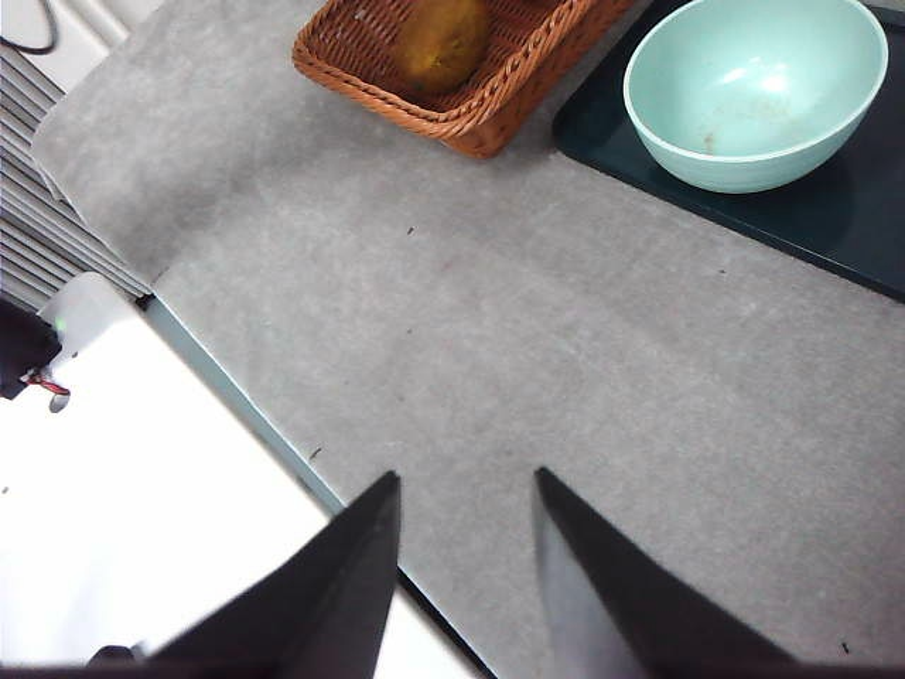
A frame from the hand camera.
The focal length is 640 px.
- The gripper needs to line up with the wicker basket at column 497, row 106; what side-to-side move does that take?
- 1.9 centimetres to the right
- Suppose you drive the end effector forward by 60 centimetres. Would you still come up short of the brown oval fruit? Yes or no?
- no
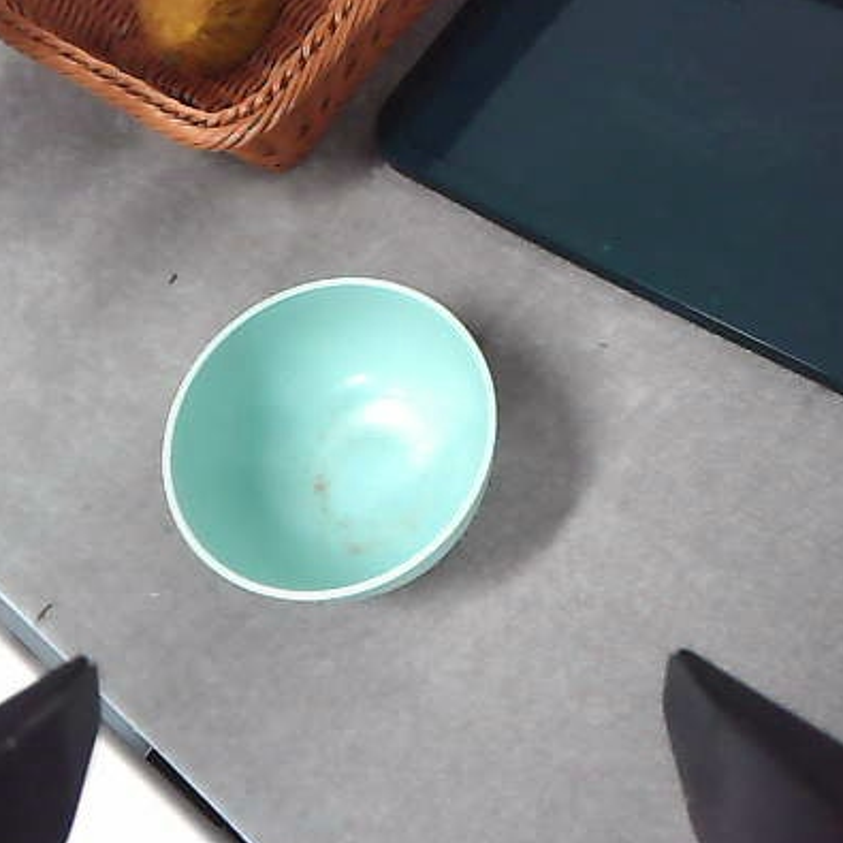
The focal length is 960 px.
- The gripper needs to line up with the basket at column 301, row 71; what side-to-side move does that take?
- 3.2 centimetres to the left
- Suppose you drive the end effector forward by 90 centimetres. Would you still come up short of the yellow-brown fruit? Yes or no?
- no
